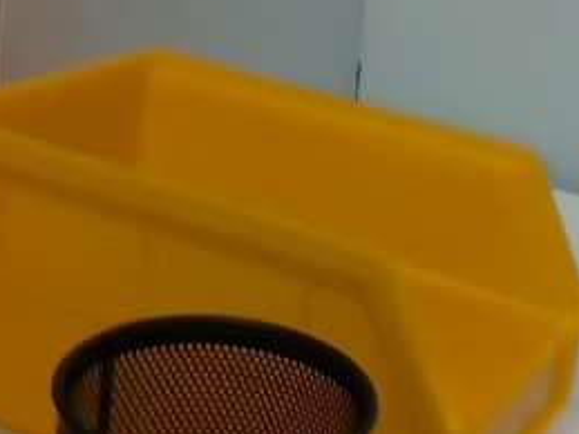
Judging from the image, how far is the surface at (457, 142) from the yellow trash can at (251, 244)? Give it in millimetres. Best guess: 132 millimetres.
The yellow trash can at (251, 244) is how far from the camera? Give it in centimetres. Approximately 43.4 centimetres.
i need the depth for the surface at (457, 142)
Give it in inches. I'd estimate 21.0 inches.
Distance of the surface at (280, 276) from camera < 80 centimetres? yes
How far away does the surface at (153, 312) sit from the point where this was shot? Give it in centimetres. About 46.6 centimetres from the camera.
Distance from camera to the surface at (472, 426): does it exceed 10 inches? yes
